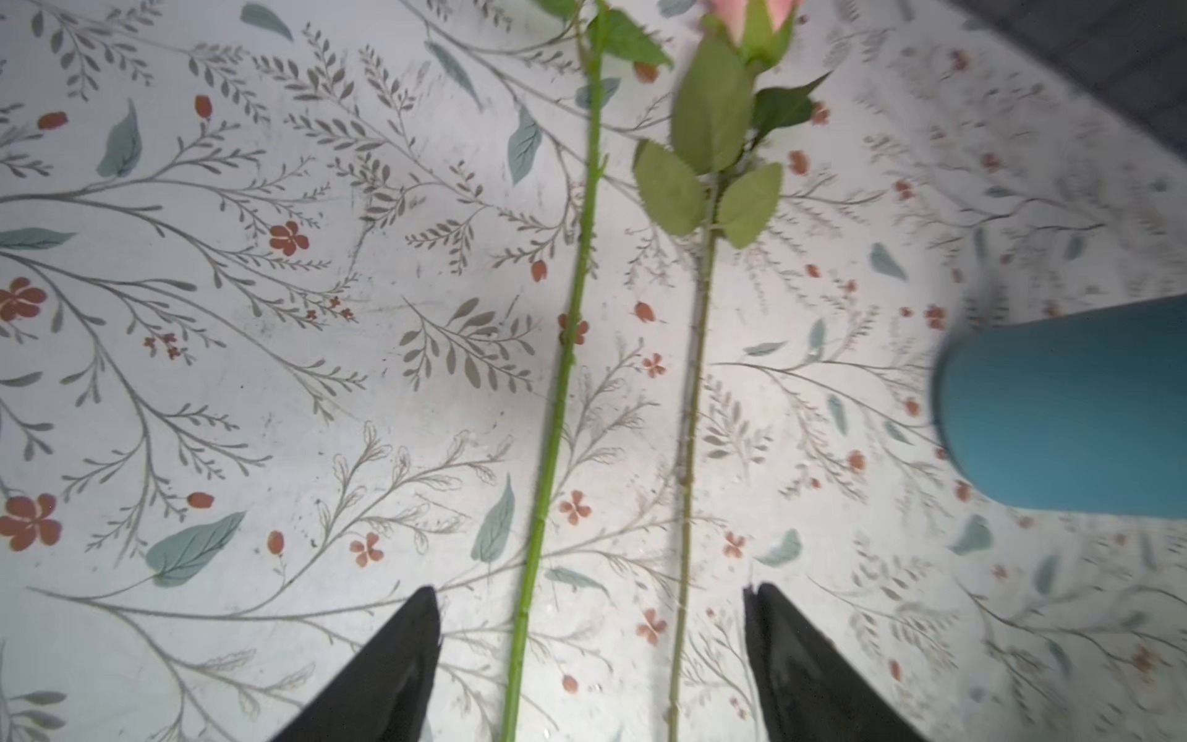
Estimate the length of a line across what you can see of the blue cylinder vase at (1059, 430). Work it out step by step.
Physical span ~ 9.3 cm
Endpoints: (1059, 318), (1059, 509)
Apparent span = 509 - 318 = 191 px
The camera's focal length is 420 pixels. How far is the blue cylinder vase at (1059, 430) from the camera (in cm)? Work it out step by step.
Depth = focal length * physical span / apparent span = 420 * 9.3 / 191 = 20.5 cm
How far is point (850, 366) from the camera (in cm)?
24.2
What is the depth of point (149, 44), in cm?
17.7
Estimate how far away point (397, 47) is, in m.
0.203
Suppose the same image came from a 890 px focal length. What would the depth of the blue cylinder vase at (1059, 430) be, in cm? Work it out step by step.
Depth = focal length * physical span / apparent span = 890 * 9.3 / 191 = 43.3 cm
